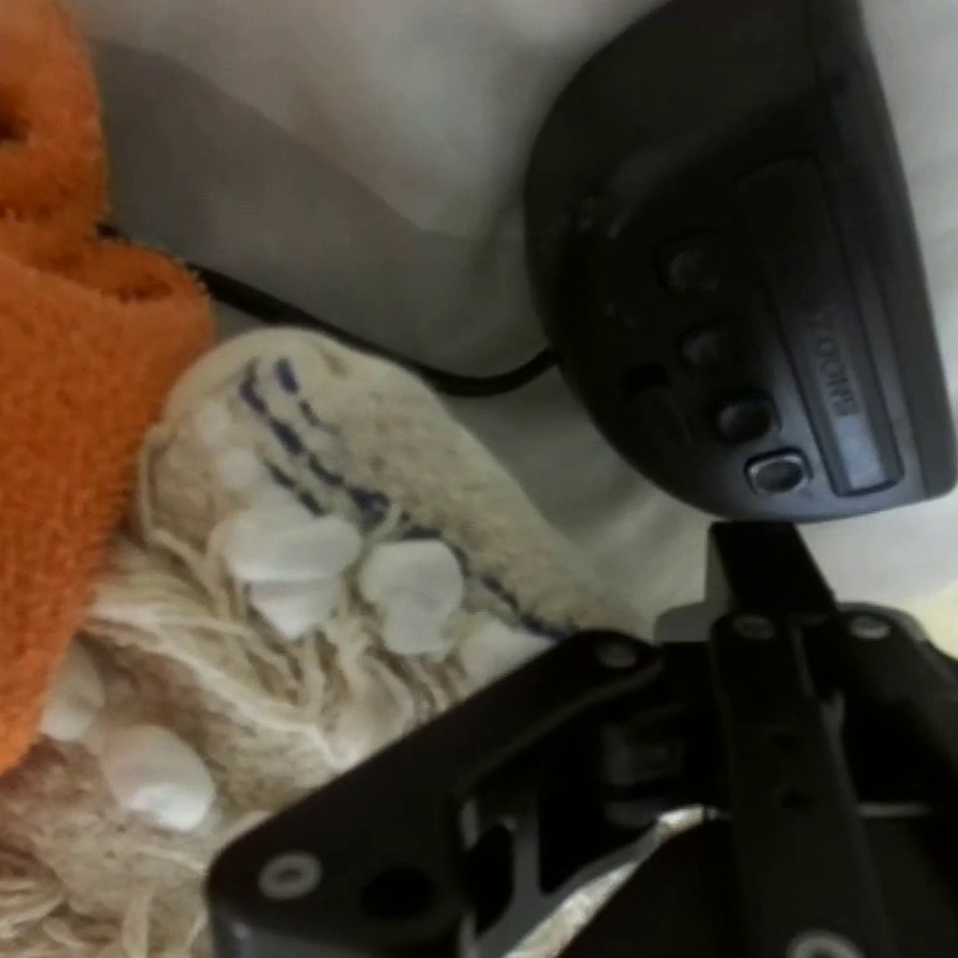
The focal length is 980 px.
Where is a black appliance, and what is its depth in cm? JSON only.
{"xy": [723, 252], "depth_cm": 14.7}
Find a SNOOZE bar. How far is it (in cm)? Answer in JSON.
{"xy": [834, 358], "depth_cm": 15.8}
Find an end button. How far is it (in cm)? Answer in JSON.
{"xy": [779, 471], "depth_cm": 17.4}
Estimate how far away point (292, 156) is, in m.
0.161
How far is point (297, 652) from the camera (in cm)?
11.8
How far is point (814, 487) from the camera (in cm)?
17.7
